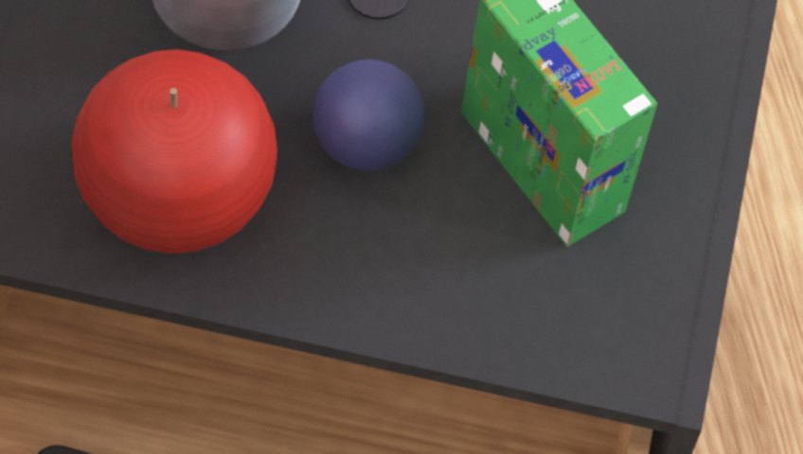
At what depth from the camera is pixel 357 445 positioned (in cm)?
110.8

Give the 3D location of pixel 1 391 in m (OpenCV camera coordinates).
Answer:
(-0.162, 0.067, 1.109)

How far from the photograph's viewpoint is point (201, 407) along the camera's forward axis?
1.11m

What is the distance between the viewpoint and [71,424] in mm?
1104

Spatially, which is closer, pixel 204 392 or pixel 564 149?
pixel 564 149

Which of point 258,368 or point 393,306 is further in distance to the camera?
point 258,368

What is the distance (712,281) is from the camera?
1.04 metres

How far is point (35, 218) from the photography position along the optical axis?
3.395ft

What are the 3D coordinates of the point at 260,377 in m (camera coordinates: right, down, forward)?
(-0.058, 0.062, 1.119)

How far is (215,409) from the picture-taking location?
1.11m

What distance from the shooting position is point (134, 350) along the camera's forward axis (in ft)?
3.68

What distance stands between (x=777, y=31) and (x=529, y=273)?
355 mm

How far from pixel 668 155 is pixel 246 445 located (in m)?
0.21

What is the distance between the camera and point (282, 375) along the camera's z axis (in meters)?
1.12

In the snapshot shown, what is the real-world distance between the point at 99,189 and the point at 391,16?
0.16 metres

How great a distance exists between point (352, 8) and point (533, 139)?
4.40 inches

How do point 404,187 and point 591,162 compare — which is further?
point 404,187
